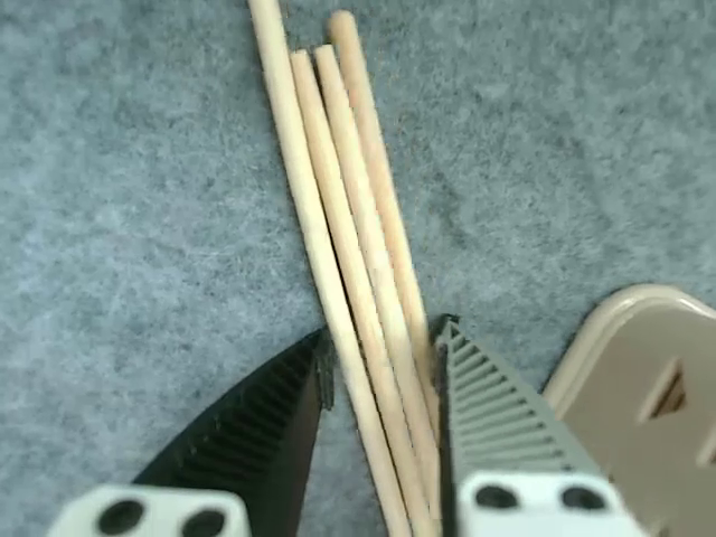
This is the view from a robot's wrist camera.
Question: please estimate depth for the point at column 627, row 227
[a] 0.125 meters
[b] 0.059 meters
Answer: [a] 0.125 meters

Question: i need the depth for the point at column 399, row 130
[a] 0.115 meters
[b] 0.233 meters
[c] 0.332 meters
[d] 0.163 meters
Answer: [a] 0.115 meters

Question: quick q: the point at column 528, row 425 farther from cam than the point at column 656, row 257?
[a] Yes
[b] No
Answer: [b] No

